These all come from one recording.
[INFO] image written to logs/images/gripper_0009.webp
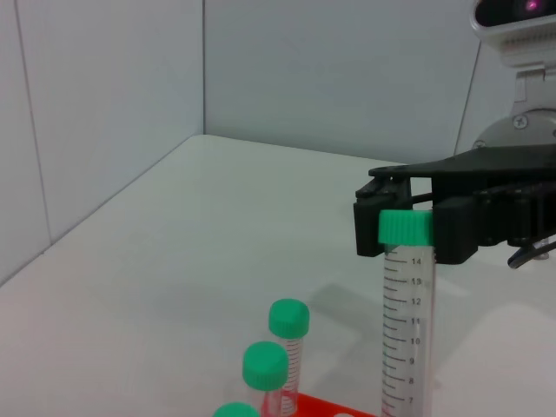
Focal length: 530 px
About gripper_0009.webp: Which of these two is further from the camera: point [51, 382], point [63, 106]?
point [63, 106]
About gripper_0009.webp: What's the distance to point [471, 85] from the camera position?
about 70.8cm
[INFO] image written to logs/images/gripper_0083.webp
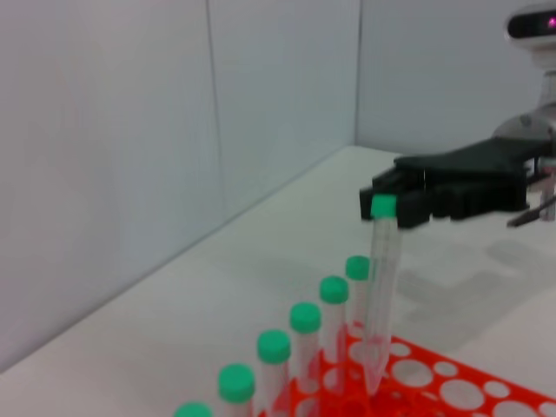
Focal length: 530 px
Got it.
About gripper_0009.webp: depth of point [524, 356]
about 42.6cm
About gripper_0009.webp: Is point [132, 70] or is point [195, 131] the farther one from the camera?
point [195, 131]
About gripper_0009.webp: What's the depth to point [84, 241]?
about 52.8cm
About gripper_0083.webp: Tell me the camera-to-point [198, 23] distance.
about 58.3cm
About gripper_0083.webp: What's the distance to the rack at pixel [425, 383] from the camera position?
about 39.8cm
